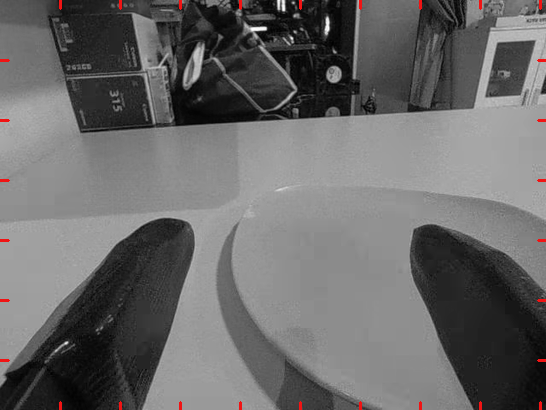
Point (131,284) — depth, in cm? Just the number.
6.6
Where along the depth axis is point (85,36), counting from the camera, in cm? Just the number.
66.2
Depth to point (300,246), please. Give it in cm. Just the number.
25.3
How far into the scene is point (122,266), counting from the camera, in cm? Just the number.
7.0
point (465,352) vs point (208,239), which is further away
point (208,239)
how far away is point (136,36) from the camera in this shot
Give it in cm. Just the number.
67.6
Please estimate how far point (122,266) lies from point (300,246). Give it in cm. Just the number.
19.0
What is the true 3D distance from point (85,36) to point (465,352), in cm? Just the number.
79.4
